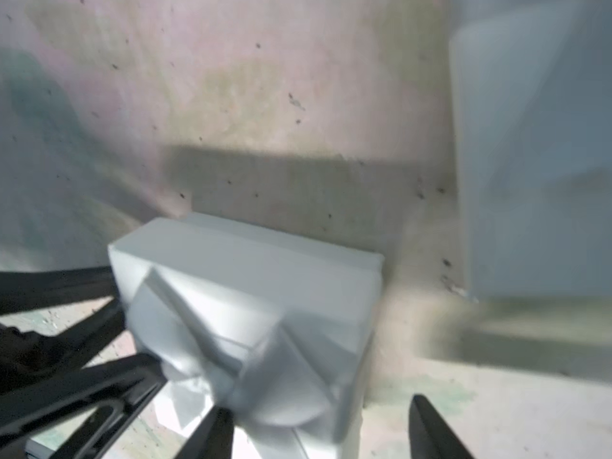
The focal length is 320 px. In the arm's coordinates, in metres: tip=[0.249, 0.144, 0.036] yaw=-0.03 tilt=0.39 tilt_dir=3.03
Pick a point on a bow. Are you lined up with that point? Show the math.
Bow: at (247, 377)
Where the gripper would land: (316, 410)
Error right in the image ≈ -0.014 m
Error up in the image ≈ 0.020 m
Image right, in the arm's axes = (cos(yaw), sin(yaw)) = (cos(-0.03), sin(-0.03)) = (1.000, -0.030)
Image up, in the arm's axes = (-sin(yaw), cos(yaw)) = (0.030, 1.000)
Move = error right × image right + error up × image up = -0.014 × (1.000, -0.030) + 0.020 × (0.030, 1.000) = (-0.013, 0.020) m
Target = tip + move = (0.249, 0.144) + (-0.013, 0.020) = (0.236, 0.164) m
Length of the move = √((-0.013)² + 0.020²) = 0.024 m
Lined up (within 0.02 m)? 0.024 ≥ 0.02, so no
